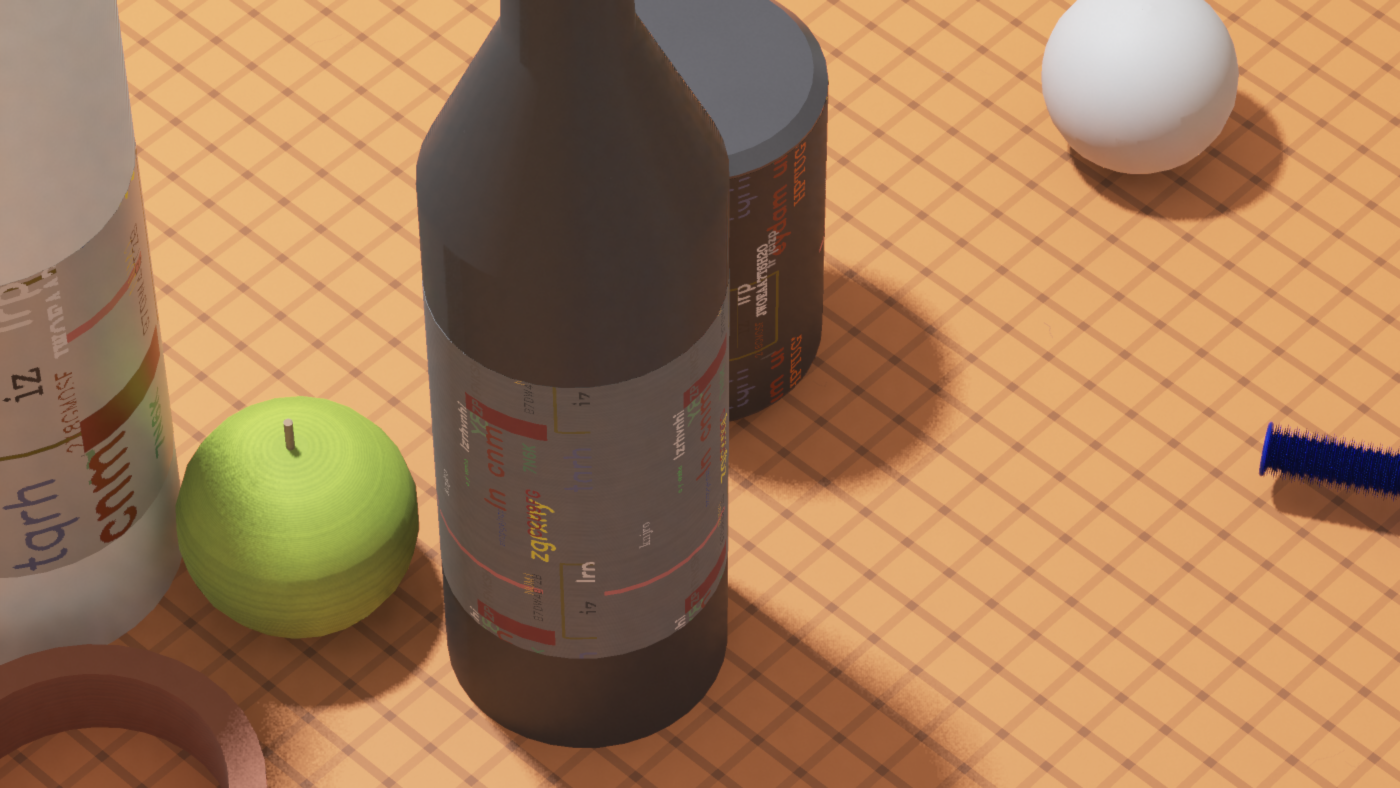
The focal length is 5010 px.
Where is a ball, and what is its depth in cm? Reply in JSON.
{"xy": [1140, 81], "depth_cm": 141.8}
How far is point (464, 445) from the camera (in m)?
1.251
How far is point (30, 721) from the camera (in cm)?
132.5
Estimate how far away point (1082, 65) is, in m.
1.425
